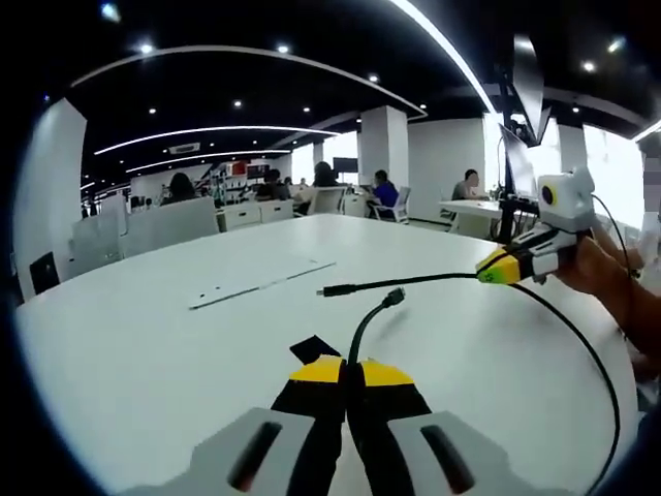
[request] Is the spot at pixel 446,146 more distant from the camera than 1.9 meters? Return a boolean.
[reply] true
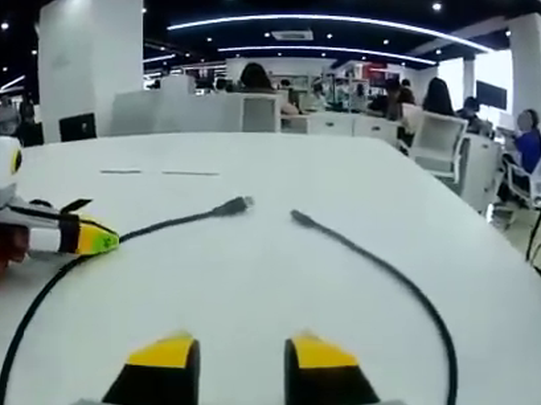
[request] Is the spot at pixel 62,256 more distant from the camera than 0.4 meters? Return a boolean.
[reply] false
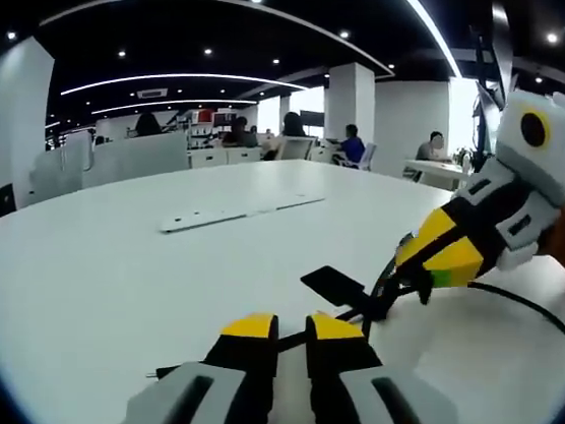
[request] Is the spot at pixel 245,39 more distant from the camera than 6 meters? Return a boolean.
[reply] false
